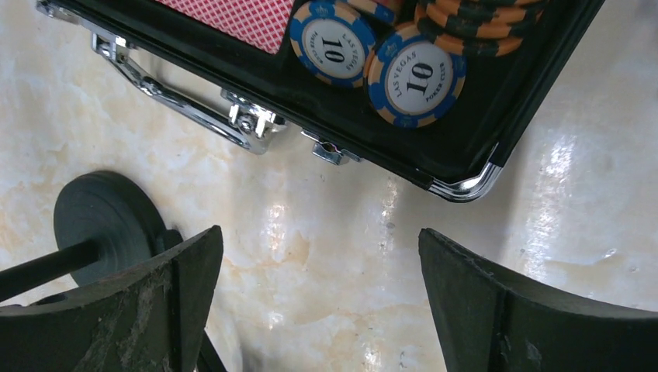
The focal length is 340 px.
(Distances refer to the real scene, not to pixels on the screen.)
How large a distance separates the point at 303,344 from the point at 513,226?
0.143 meters

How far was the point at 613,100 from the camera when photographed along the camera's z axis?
127 mm

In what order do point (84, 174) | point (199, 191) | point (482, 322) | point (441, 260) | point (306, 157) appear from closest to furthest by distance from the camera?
point (482, 322)
point (441, 260)
point (306, 157)
point (199, 191)
point (84, 174)

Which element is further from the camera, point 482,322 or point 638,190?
point 638,190

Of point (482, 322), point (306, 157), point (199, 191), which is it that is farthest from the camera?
point (199, 191)

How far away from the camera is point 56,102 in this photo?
0.821 ft

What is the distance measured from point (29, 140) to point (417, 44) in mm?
319

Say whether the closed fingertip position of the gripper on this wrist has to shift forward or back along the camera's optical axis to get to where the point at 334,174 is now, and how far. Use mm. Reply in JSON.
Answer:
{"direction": "forward", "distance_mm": 29}

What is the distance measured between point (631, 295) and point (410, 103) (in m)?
0.123

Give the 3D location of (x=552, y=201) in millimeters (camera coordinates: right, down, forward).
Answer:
(96, 6, 143)

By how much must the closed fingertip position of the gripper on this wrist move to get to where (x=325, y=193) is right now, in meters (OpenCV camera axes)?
(0.002, -0.018, 0.034)

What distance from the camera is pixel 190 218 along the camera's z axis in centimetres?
22.5

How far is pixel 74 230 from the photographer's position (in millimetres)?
250

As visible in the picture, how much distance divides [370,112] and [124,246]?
200mm

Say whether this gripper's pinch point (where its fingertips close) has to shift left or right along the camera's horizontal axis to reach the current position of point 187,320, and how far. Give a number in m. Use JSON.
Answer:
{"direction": "left", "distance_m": 0.042}

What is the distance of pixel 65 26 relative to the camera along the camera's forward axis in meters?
0.229

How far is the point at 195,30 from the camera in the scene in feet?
0.520

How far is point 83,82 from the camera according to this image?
23.4 centimetres

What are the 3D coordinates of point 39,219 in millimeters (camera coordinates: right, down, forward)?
(-257, 28, 294)

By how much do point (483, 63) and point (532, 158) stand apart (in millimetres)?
49

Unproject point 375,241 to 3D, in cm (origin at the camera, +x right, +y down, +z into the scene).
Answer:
(2.4, 2.8, 17.8)

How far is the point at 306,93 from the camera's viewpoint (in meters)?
0.137

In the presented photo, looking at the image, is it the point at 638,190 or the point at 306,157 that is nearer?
the point at 638,190

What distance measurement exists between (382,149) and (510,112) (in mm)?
45

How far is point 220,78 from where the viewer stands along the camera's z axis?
14.8cm

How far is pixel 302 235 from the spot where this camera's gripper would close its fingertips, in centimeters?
4.7
